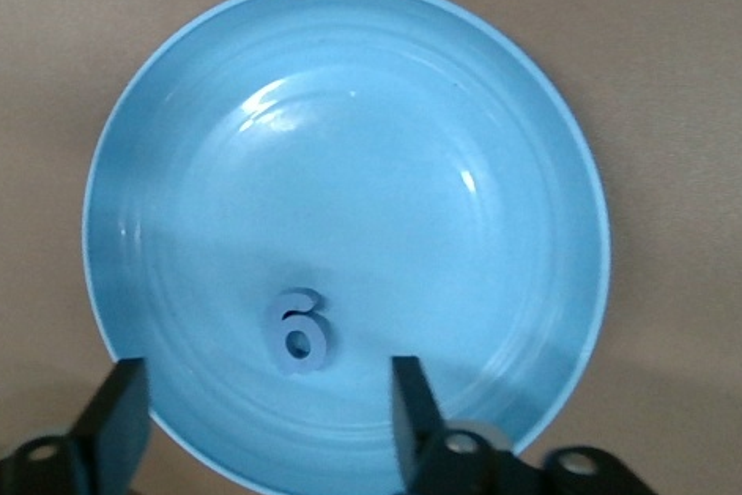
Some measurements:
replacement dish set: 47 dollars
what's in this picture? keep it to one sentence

a round light blue plate sits on a brownish surface with a small blue number 6 on it, and dark gripper fingers show at the bottom.

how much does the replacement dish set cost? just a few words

47 dollars

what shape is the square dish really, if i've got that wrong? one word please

round

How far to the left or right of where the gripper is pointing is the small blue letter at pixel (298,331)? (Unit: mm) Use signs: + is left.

-7

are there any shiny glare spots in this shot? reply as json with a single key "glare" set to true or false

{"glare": true}

